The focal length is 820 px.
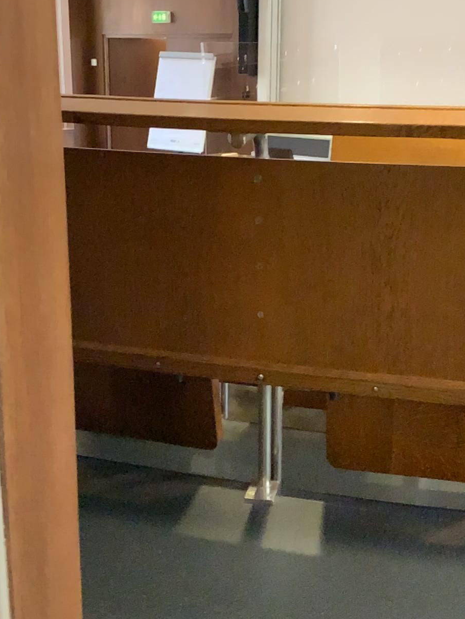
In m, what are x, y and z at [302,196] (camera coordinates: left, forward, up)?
(-0.13, 1.45, 0.20)

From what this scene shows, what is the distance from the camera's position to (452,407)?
1600mm

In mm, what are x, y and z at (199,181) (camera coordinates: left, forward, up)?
(62, 1506, 238)

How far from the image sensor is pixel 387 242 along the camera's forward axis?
4.73ft

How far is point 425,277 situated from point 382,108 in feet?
1.07

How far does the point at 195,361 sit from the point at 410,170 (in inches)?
22.8

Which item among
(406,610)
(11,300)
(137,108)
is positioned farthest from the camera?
(137,108)

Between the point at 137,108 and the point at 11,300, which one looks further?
the point at 137,108

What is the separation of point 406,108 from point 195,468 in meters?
1.22

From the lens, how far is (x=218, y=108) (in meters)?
1.37

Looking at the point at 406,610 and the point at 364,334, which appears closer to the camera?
the point at 406,610

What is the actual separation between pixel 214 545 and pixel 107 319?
492mm

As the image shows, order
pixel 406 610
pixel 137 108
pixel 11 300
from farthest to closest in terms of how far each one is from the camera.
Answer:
pixel 137 108, pixel 406 610, pixel 11 300

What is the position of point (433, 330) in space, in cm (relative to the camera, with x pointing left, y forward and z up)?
(-37, 148, -4)

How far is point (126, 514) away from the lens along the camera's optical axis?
1.60 metres

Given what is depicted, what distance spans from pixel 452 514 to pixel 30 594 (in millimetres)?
1083

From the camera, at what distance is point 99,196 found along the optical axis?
1.58 m

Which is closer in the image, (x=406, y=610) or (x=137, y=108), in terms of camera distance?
(x=406, y=610)

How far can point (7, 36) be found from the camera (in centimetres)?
60

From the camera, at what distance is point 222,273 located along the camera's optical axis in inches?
61.4

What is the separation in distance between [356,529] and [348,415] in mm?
240

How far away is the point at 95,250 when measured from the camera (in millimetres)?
1627

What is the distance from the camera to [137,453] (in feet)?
6.81
